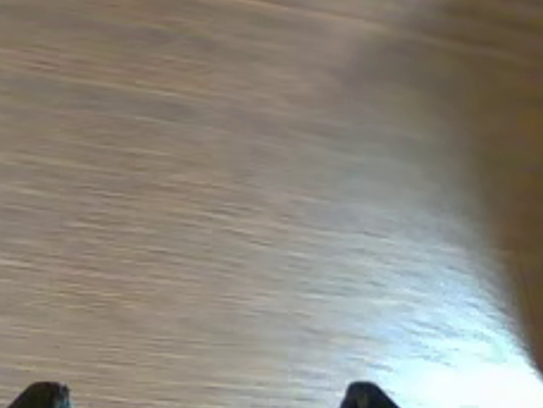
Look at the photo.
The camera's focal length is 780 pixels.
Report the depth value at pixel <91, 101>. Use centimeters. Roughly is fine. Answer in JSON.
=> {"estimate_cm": 18}
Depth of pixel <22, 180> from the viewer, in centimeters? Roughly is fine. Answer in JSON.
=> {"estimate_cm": 19}
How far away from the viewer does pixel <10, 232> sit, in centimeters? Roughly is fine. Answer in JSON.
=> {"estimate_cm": 19}
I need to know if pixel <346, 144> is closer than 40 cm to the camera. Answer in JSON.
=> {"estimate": true}
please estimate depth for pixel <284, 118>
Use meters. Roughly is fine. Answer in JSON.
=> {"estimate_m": 0.19}
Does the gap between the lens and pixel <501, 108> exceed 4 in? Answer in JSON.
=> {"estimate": true}
